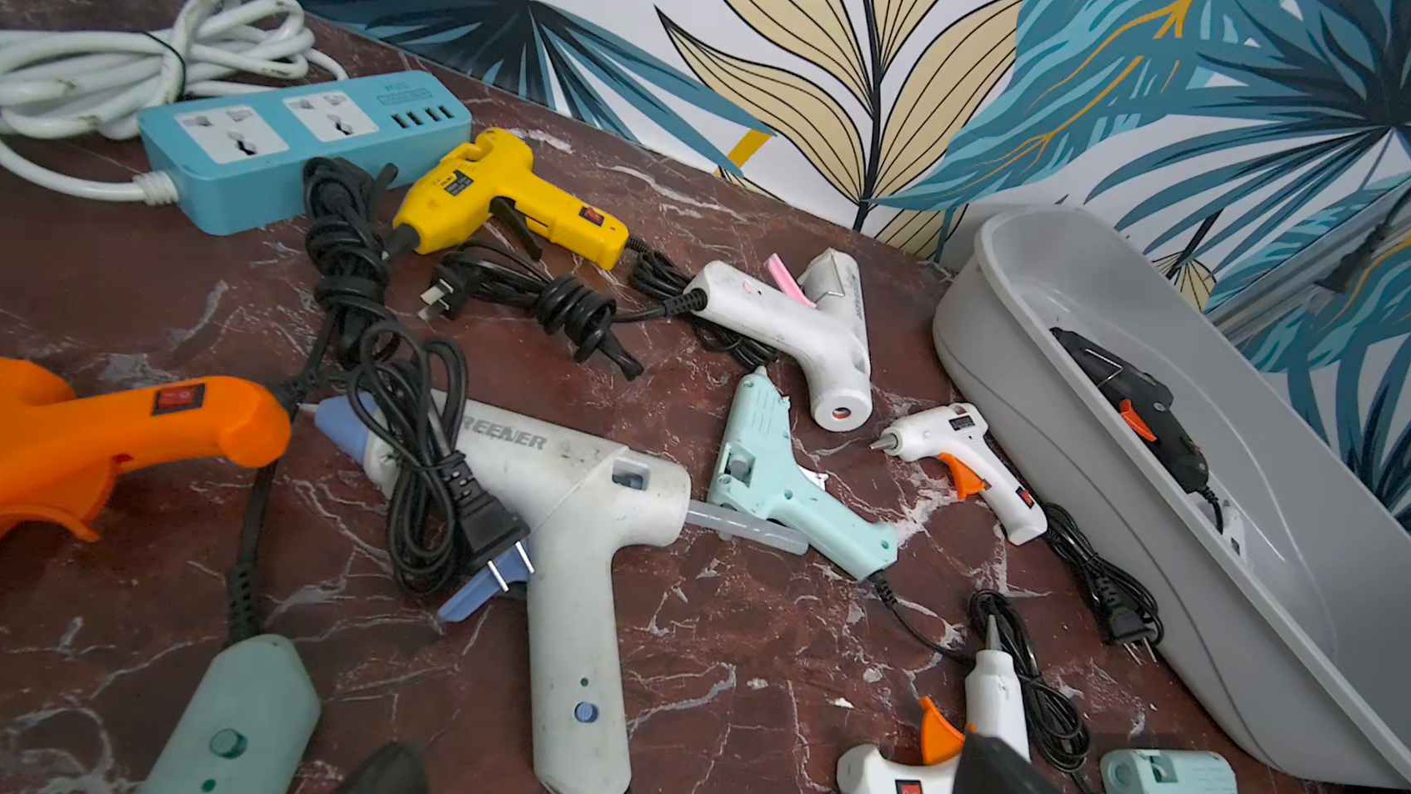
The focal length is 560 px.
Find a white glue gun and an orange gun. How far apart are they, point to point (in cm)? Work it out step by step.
White glue gun: pixel (944, 431), depth ≈ 40.8 cm
Orange gun: pixel (61, 455), depth ≈ 18.2 cm
Gap in the image plane ≈ 39.0 cm
Depth gap = 40.8 − 18.2 = 22.6 cm
Straight-line distance = √(gap in the image plane² + depth gap²) = √(39.0² + 22.6²) = 45.1 cm
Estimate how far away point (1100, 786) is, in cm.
33.7
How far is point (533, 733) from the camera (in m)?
0.215
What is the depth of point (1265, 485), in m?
0.561
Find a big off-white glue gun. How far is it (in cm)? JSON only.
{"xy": [600, 497], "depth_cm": 25.0}
